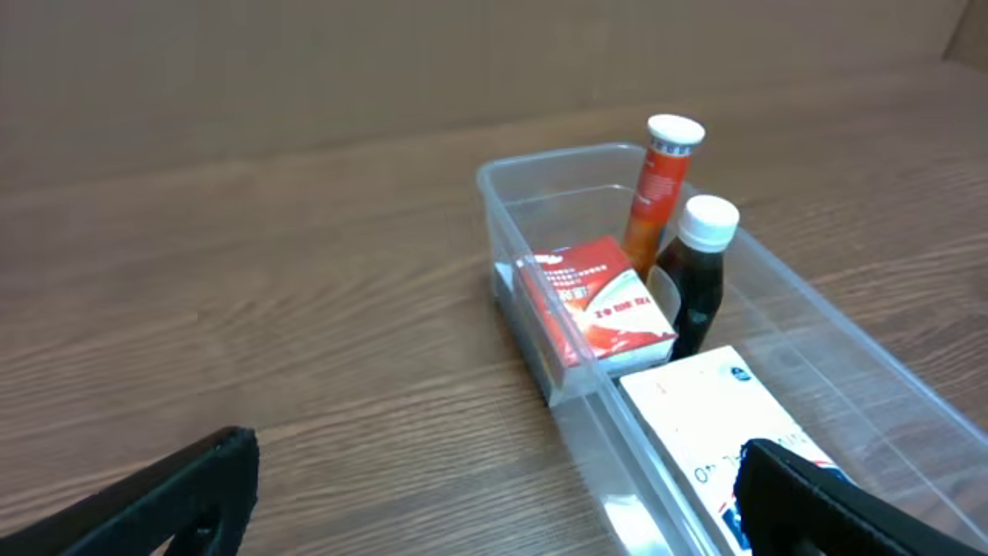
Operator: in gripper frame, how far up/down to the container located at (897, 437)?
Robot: Down by 3.9 in
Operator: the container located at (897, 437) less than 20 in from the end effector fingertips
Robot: Yes
